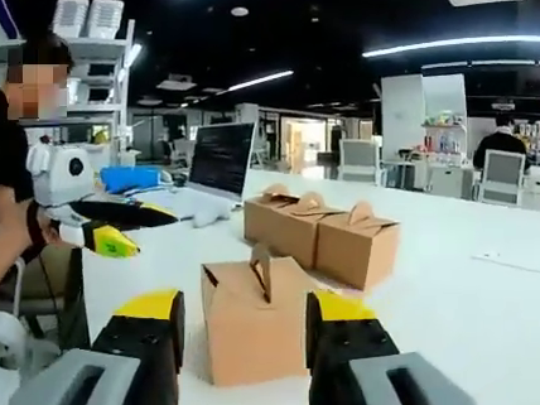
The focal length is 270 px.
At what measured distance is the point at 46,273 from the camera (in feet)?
1.900

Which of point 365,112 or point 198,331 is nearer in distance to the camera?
point 198,331

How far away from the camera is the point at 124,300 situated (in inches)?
11.70

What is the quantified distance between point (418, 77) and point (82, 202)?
589.4cm

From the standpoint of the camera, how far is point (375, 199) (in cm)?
93.0

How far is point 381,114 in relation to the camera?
199.11 inches

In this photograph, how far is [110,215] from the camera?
0.289 metres

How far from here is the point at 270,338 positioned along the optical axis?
18.0 cm

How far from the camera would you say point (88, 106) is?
5.266 ft

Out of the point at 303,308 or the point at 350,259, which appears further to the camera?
the point at 350,259

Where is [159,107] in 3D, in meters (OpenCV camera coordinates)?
(-2.604, -2.209, 5.596)

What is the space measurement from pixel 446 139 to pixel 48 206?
4.227 metres

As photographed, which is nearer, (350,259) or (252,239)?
(350,259)

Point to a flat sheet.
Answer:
(519, 264)

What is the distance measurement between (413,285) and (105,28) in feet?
8.416

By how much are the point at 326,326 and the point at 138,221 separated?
0.273 meters

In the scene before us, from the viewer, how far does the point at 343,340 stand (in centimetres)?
7.9

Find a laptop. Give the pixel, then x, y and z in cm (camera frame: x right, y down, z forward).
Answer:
[220,162], at (-16.8, -13.6, 87.7)

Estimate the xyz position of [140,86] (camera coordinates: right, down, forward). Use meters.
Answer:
(-2.911, -2.581, 5.057)
